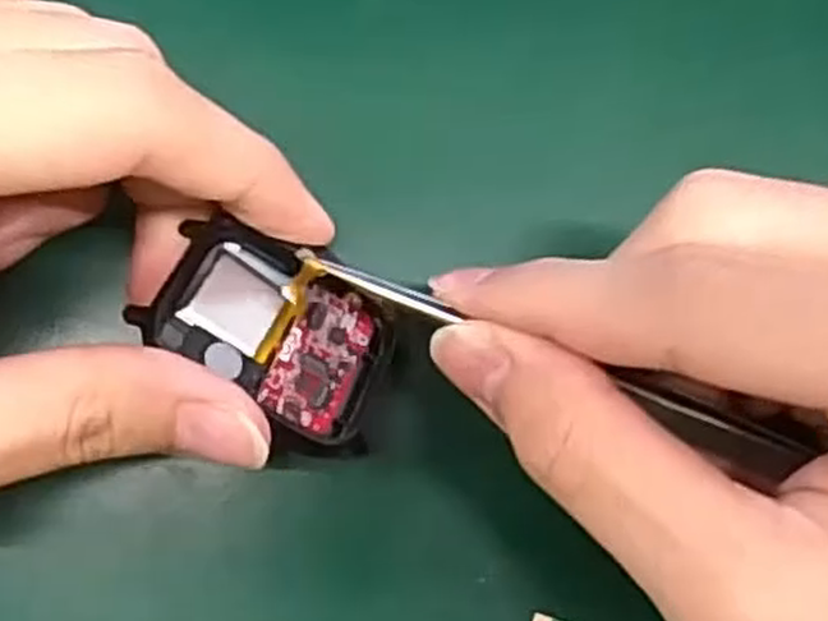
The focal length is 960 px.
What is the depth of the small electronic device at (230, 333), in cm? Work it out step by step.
Edge pixels: (131, 304), (358, 450)
Real size ≈ 5.1 cm
Size in pixels = √((358 - 131)² + (450 - 304)²) = 270 px
Depth = focal length × real size / size in pixels = 960 × 5.1 / 270 = 18.1 cm
